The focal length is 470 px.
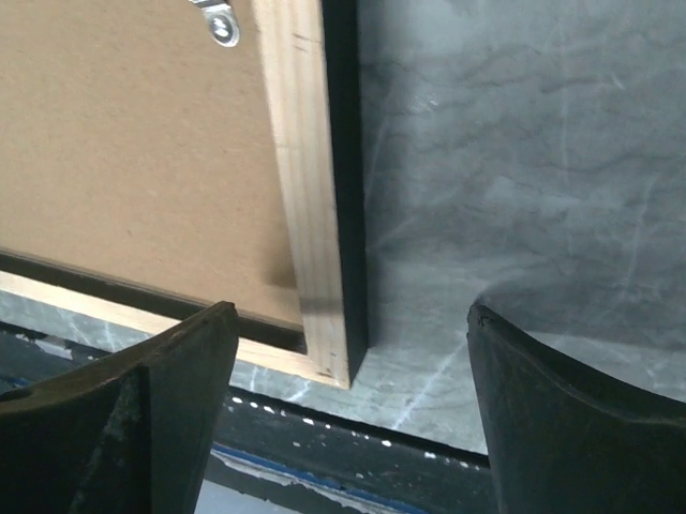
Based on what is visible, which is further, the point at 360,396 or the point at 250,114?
the point at 360,396

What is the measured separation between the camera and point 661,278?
11.7cm

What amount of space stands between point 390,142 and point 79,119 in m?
0.098

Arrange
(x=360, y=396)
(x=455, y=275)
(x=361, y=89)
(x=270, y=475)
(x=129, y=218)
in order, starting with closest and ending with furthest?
(x=361, y=89)
(x=455, y=275)
(x=129, y=218)
(x=360, y=396)
(x=270, y=475)

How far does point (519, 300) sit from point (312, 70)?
9.0 cm

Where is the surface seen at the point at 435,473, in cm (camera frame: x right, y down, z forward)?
(4.4, 10.4, 22.0)

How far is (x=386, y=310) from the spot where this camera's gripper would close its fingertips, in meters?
0.020

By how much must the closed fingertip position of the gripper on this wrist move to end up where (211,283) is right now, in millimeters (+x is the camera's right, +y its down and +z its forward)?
(-51, -8, 25)

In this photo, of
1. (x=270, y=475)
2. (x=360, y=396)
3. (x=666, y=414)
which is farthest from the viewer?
(x=270, y=475)

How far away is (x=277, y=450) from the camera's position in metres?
0.270

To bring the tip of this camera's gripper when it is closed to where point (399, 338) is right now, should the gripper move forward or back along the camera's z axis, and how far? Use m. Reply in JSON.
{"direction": "forward", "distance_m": 0.022}

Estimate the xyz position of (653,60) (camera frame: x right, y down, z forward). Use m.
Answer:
(0.063, -0.040, 0.090)

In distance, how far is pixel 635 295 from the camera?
12.3 cm

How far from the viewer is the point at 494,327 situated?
0.383ft

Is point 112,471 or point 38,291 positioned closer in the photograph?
point 112,471

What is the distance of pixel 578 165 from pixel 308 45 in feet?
0.224

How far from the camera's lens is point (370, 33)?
0.355 ft

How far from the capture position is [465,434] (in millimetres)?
193

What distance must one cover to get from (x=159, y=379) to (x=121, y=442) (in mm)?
15

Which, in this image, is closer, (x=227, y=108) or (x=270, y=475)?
(x=227, y=108)

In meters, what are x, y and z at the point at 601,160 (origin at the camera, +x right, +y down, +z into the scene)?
(0.061, -0.023, 0.105)

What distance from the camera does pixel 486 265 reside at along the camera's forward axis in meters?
0.136

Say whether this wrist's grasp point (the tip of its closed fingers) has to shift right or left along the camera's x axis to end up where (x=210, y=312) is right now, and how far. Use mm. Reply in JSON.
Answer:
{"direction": "left", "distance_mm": 40}

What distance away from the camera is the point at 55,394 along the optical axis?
3.03 inches

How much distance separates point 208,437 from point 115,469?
0.048 m

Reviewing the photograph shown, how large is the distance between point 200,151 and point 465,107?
2.96 inches

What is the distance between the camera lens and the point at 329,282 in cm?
13.7
